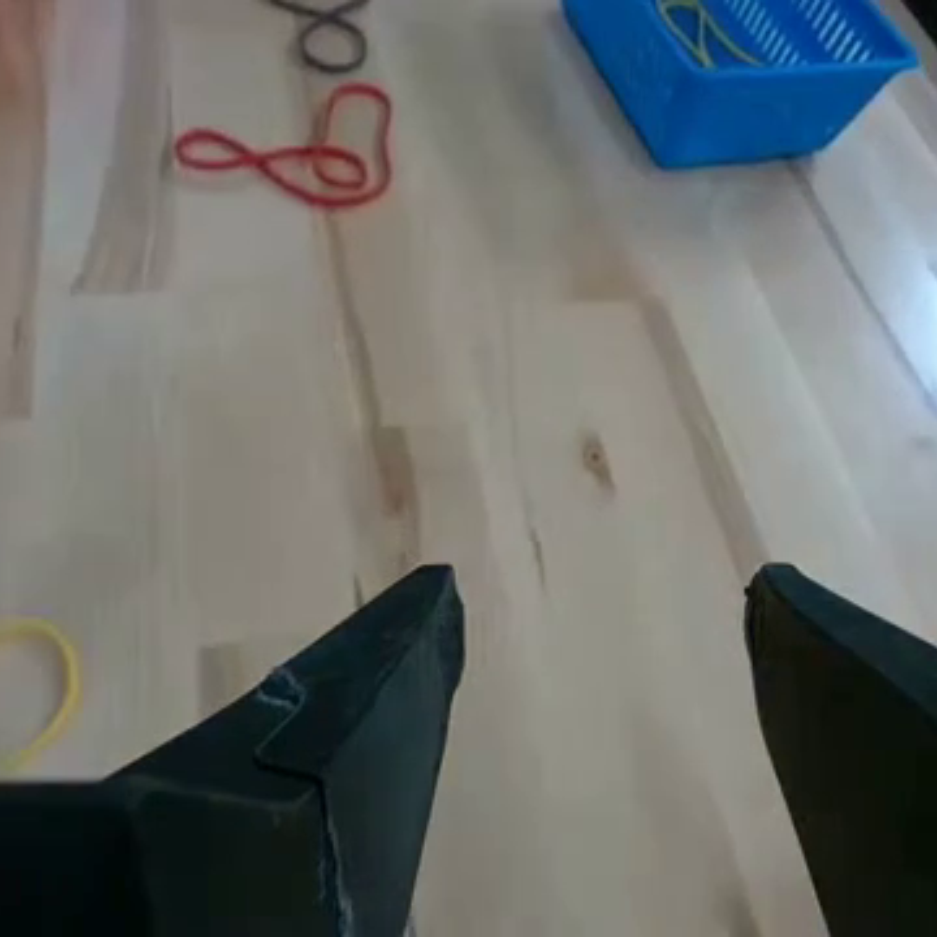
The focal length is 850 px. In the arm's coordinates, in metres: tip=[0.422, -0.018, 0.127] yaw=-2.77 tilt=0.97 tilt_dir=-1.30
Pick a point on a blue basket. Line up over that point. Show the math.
Blue basket: at (740, 113)
Going straight down, the gripper lands at: (497, 823)
Gap right in the image ≈ 0.086 m
Gap up in the image ≈ 0.267 m
Image right, in the arm's axes = (cos(yaw), sin(yaw)) = (cos(-2.77), sin(-2.77)) = (-0.932, -0.363)
Image up, in the arm's axes = (-sin(yaw), cos(yaw)) = (0.363, -0.932)
Move = gap right × image right + gap up × image up = 0.086 × (-0.932, -0.363) + 0.267 × (0.363, -0.932) = (0.017, -0.280) m
Goal = tip + move = (0.422, -0.018) + (0.017, -0.280) = (0.439, -0.298) m
Distance to move = √(0.017² + (-0.280)²) = 0.281 m
Lined up already (within 0.02 m)? 0.281 ≥ 0.02, so no
